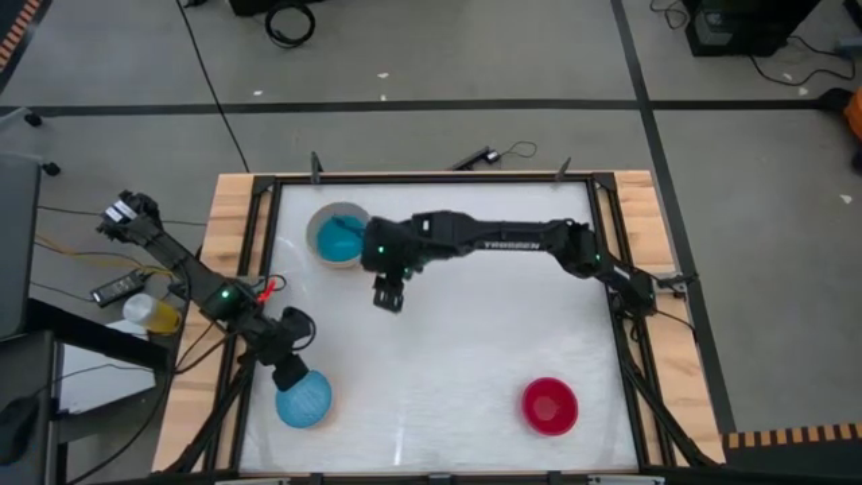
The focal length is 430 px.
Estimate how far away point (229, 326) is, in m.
0.724
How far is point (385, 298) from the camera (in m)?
0.789
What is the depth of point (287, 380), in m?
0.772
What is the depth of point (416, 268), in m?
0.800
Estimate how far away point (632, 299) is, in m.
0.901
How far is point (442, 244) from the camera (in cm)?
69.3
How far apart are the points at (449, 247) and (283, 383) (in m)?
0.389
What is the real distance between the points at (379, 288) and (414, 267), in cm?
7.7
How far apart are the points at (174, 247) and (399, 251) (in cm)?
38.0
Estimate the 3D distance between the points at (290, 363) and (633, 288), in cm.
68.9
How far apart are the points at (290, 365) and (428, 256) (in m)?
0.337
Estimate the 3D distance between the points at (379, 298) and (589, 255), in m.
0.379
